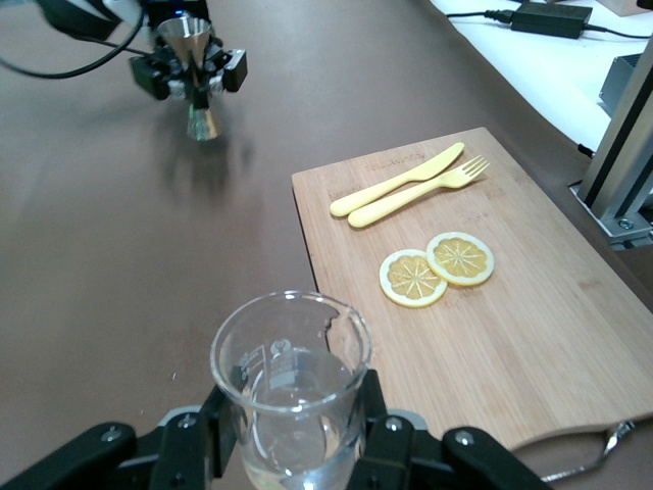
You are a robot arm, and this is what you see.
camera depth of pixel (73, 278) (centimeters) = 41.9
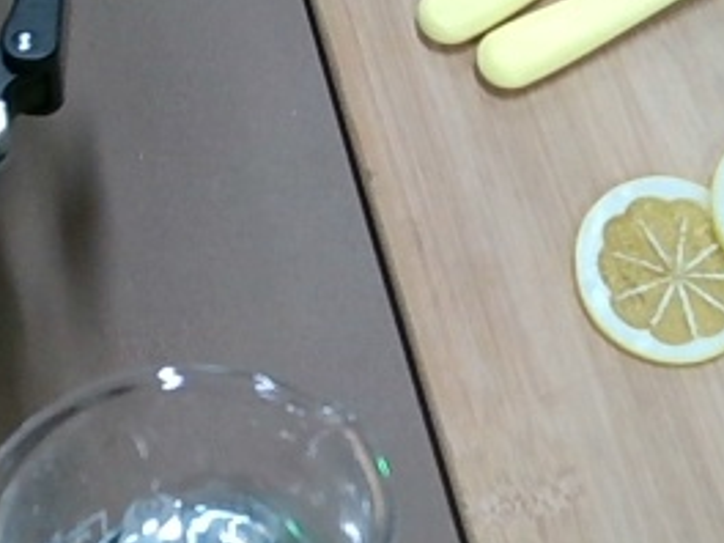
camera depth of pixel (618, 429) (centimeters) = 31.8
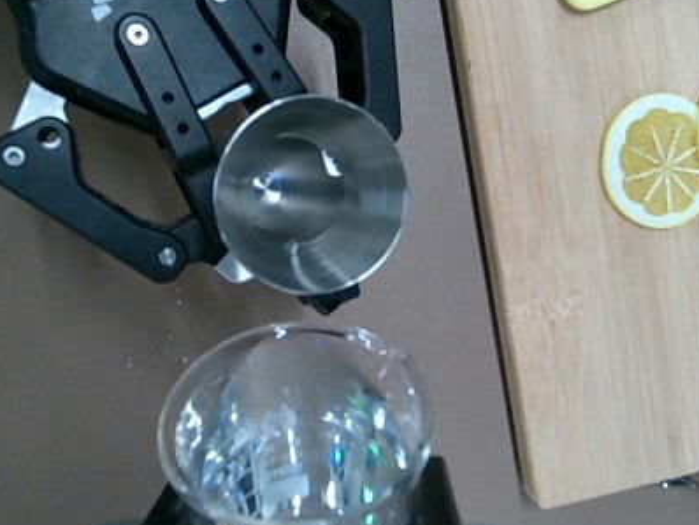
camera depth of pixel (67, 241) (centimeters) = 28.6
